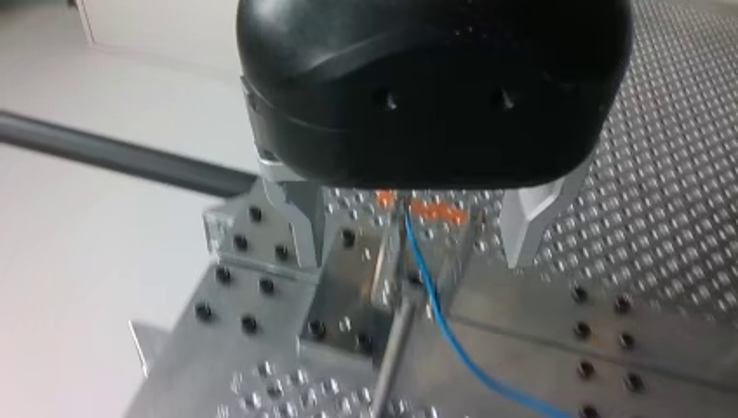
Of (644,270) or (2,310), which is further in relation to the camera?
(2,310)

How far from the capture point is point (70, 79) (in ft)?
5.44

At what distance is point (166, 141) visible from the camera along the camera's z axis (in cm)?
152.2

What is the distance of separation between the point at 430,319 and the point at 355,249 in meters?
0.07

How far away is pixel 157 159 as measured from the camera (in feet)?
1.54

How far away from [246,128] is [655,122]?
1257 millimetres

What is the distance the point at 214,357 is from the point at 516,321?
0.646 ft

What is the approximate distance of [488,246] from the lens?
0.41m

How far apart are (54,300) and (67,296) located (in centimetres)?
2.4

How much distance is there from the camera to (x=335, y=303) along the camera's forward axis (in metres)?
0.35

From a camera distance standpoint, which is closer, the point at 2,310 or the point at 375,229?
the point at 375,229

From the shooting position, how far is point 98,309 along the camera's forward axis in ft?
3.84

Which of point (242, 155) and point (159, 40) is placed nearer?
point (242, 155)

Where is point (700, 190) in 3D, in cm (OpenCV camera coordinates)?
(30.1, -2.7, 48.9)

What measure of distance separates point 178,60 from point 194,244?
29.36 inches

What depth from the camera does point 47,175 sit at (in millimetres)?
1413

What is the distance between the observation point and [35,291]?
3.851ft

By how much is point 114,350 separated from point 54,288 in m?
0.22

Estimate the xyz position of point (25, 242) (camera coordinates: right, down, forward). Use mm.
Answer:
(-824, 53, 1256)

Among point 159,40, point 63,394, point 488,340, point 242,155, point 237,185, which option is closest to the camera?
point 488,340

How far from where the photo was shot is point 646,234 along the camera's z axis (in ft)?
1.44

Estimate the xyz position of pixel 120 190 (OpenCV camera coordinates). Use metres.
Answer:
(-0.671, -0.079, 1.412)

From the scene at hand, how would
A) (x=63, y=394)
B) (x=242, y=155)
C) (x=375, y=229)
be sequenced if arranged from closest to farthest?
(x=375, y=229) < (x=63, y=394) < (x=242, y=155)
